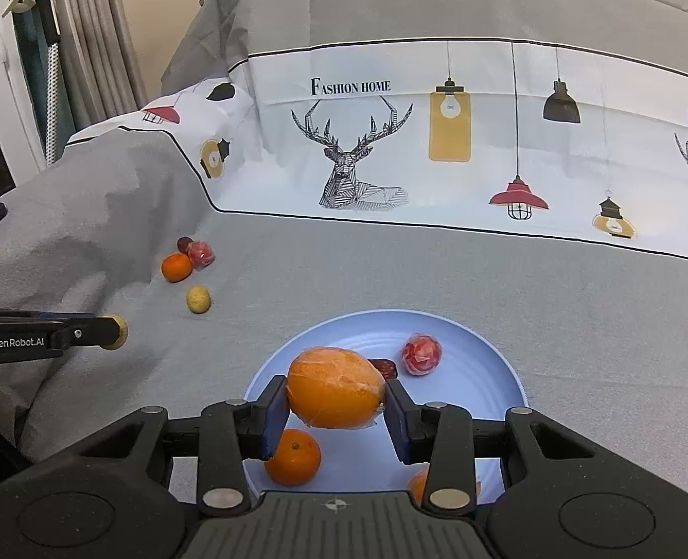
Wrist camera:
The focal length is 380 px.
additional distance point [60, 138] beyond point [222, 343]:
10.9 in.
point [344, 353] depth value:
5.4 in.
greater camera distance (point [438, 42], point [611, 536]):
Point [438, 42].
